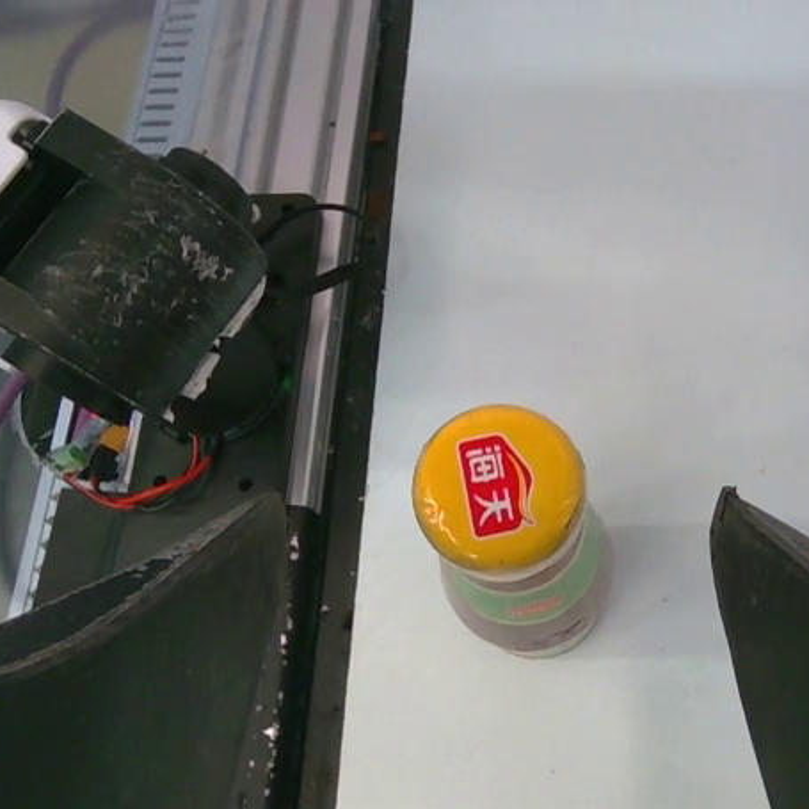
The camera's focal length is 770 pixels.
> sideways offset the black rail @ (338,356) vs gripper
It's 7.7 centimeters to the left.
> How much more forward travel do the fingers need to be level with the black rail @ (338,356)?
Estimated 17.6 centimeters.
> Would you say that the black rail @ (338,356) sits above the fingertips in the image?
Yes.
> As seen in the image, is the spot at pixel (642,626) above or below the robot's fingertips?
In the image, the spot at pixel (642,626) is below the robot's fingertips.
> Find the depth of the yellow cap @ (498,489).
Approximately 14.3 centimeters.
